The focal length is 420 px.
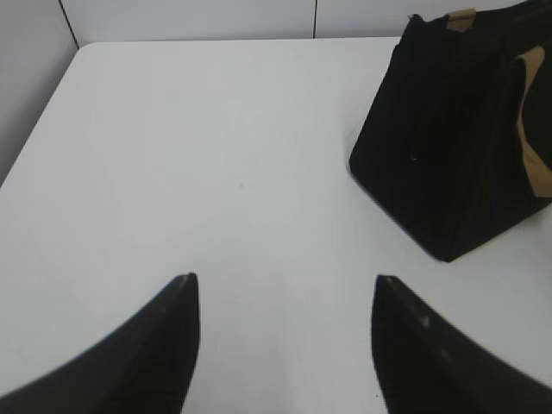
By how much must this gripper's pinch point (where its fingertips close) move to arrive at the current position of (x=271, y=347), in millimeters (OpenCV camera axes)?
(-8, 97, 241)

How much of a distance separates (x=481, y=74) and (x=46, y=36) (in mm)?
613

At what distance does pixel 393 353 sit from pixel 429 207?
0.32m

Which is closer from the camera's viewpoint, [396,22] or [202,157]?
[202,157]

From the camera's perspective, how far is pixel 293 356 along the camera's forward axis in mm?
356

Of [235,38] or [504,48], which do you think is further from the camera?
[235,38]

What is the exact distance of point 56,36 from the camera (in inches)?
26.18

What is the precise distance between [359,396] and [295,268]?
12.6 centimetres

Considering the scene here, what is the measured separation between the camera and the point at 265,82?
645 millimetres

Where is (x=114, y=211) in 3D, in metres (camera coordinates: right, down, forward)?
(-0.174, 0.018, 0.450)

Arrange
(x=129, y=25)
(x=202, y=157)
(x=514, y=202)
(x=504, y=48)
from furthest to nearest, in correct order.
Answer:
(x=129, y=25), (x=202, y=157), (x=514, y=202), (x=504, y=48)

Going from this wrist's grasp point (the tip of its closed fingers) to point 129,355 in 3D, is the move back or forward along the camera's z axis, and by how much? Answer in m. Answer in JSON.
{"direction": "back", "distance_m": 0.042}

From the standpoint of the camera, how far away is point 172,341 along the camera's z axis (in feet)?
0.31

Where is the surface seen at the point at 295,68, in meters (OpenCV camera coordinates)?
(0.027, -0.202, 0.678)

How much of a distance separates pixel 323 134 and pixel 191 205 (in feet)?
0.68

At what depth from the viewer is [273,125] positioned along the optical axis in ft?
1.88

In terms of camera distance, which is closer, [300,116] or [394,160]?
[394,160]

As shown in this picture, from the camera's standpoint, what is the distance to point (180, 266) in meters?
0.41

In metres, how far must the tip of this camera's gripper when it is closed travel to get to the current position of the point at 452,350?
0.05

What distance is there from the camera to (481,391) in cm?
6.7

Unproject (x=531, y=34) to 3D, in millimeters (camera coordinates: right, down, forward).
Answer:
(173, -109, 291)

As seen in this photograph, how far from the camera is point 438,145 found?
358 mm

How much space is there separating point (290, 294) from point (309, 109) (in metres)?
0.30

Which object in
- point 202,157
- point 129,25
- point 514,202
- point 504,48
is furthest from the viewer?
point 129,25

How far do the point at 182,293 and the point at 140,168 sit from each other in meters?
0.42

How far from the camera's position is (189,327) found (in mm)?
108

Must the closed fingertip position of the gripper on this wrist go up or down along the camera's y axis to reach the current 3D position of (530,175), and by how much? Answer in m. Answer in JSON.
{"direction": "up", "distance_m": 0.049}
